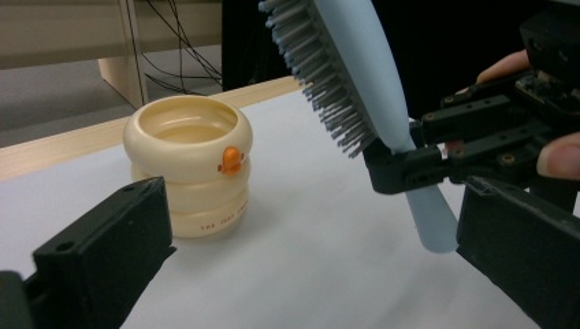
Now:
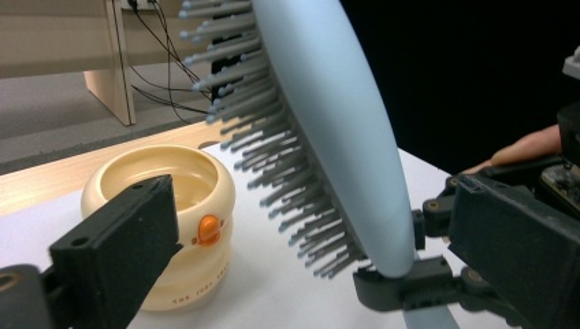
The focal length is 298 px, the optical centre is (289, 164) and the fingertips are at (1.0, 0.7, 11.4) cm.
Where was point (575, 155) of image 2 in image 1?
[537, 61]
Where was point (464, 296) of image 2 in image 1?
[451, 170]
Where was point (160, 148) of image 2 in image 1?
[186, 99]
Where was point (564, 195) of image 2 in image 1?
[529, 92]
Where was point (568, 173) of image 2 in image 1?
[536, 79]
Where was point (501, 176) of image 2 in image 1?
[484, 89]
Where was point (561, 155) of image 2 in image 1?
[532, 67]
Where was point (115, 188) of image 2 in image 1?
[153, 130]
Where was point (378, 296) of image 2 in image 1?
[386, 179]
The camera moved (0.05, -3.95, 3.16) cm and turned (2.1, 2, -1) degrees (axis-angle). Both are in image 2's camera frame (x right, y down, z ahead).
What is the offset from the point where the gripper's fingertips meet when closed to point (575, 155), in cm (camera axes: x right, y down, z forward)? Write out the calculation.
Match in image 1: (537, 61)
Lens distortion: small
With the camera's turn undone = (537, 61) rotated by (-2.1, -2, 1) degrees = (519, 80)
Disparity in y = 80 − 155 = -75 px
Pixels from centre = 80 − 164 = -84 px
Depth = (focal length × move down − pixels from centre × move ahead) / disparity = (298 × (-3.95) − (-84) × 3.16) / (-75) = (-1177.1 − (-265.44)) / (-75) = -911.66 / (-75) = 12.2 cm
Right of the camera = (x − centre x) × depth / focal length = (575 − 289) × 12.2 / 298 = 11.7 cm
Down from the camera = (y − centre y) × depth / focal length = (155 − 164) × 12.2 / 298 = -0.4 cm
From the fingertips = (right, down, depth) − fingertips = (11.7, -0.4, 12.2) − (1.0, 0.7, 11.4) = (10.7, -1.1, 0.8) cm
If I closed now, would that point be between the fingertips? no
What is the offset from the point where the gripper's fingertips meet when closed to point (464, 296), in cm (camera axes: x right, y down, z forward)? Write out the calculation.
Match in image 1: (451, 170)
Lens distortion: small
With the camera's turn undone = (451, 170) rotated by (-2.1, -2, 1) degrees = (438, 183)
Disparity in y = 183 − 296 = -113 px
Pixels from centre = 183 − 164 = 19 px
Depth = (focal length × move down − pixels from centre × move ahead) / disparity = (298 × (-3.95) − 19 × 3.16) / (-113) = (-1177.1 − 60.04) / (-113) = -1237.14 / (-113) = 10.9 cm
Right of the camera = (x − centre x) × depth / focal length = (464 − 289) × 10.9 / 298 = 6.4 cm
Down from the camera = (y − centre y) × depth / focal length = (296 − 164) × 10.9 / 298 = 4.8 cm
From the fingertips = (right, down, depth) − fingertips = (6.4, 4.8, 10.9) − (1.0, 0.7, 11.4) = (5.4, 4.1, -0.5) cm
If I closed now, would that point be between the fingertips? no
